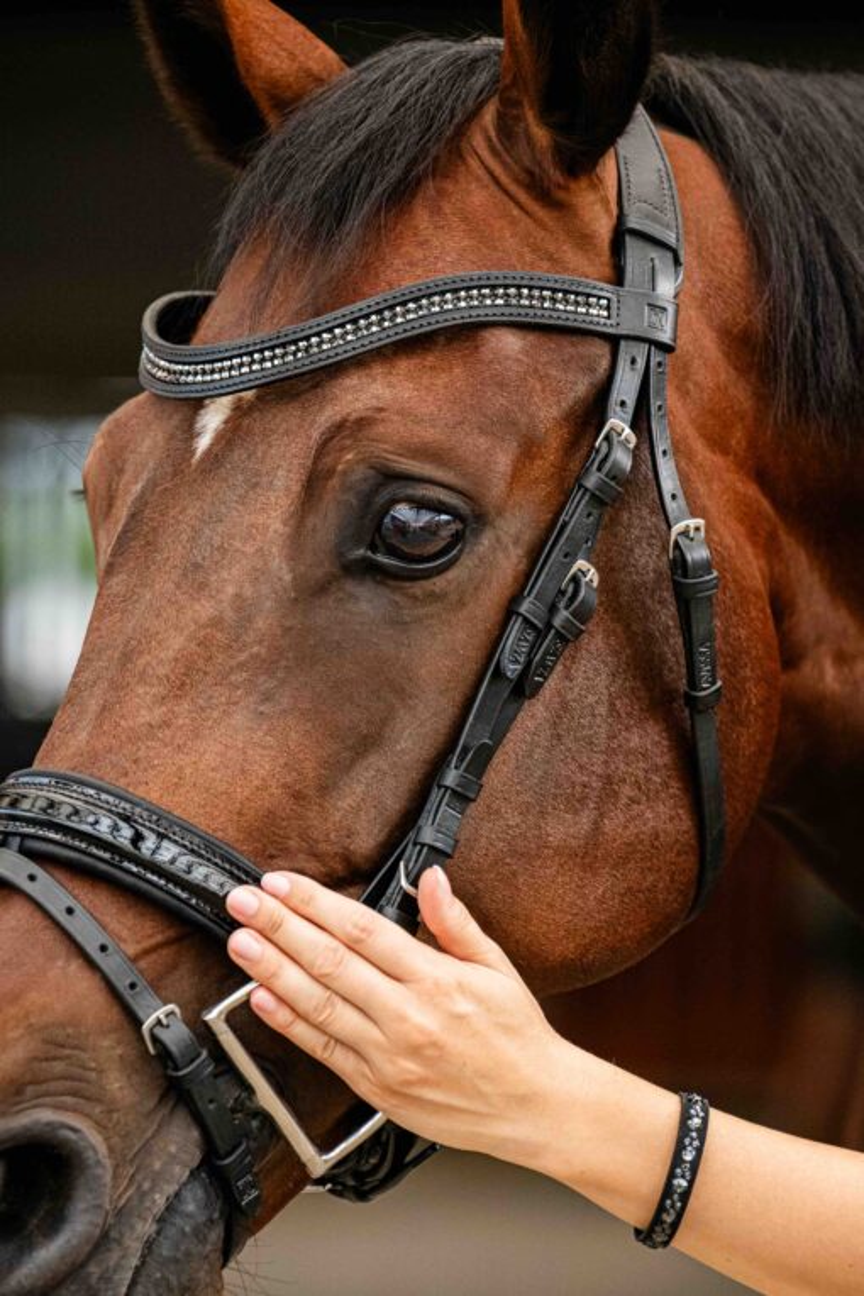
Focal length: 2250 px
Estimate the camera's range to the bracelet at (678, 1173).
98.7 cm

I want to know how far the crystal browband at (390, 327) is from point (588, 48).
16.9 cm

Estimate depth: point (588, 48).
109.7 cm

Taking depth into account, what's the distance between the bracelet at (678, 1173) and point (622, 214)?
48.3 cm

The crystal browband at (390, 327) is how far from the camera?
108.3 cm

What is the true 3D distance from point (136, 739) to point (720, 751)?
31.5 cm

